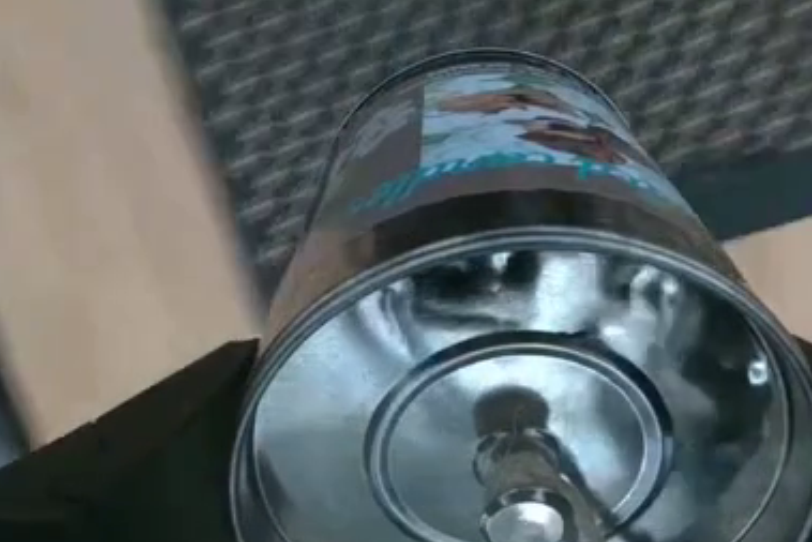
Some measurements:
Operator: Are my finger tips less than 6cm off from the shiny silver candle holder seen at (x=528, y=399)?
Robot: Yes.
